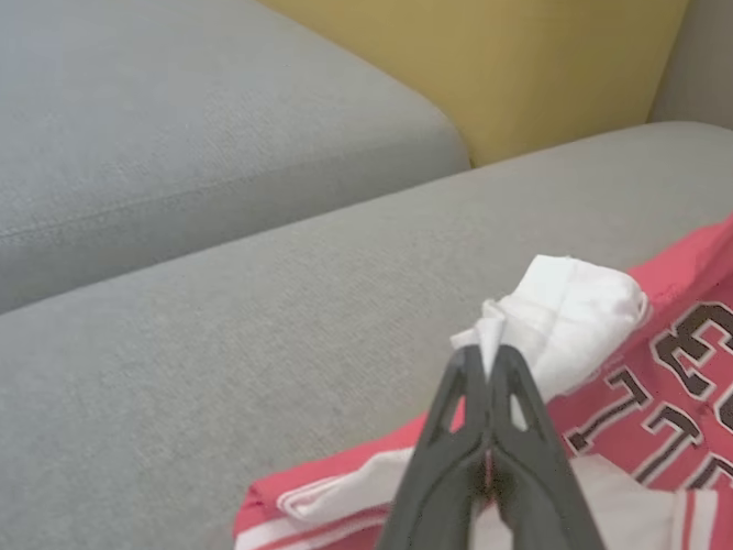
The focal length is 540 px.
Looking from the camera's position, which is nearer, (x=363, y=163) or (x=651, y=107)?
(x=363, y=163)

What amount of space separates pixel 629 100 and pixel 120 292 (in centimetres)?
69.3

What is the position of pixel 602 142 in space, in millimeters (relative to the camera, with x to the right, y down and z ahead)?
(265, -153, 581)

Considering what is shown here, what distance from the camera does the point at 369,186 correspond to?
61.3 centimetres

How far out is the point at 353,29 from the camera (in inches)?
34.54

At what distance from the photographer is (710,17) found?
2.261ft

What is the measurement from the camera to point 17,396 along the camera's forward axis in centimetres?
28.5

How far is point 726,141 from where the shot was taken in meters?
0.606

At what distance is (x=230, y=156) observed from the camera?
1.829 feet

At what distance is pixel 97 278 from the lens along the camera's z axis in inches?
19.39

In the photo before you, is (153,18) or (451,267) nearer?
(451,267)

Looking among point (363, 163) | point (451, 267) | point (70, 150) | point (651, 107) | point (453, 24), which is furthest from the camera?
point (651, 107)

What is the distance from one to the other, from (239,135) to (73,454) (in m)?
0.391

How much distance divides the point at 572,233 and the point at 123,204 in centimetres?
37.4

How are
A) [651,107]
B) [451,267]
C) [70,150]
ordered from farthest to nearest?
[651,107], [70,150], [451,267]

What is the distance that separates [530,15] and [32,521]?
0.633 metres

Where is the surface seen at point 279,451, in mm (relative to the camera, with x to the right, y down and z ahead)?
(-38, 78, 245)

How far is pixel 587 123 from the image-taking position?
0.714 metres

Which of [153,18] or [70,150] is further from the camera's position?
[153,18]

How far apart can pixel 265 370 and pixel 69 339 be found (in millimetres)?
112

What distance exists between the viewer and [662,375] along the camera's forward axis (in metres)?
0.265

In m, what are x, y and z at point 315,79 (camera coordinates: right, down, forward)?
(-0.057, -0.235, 0.694)

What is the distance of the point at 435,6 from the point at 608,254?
49.1cm
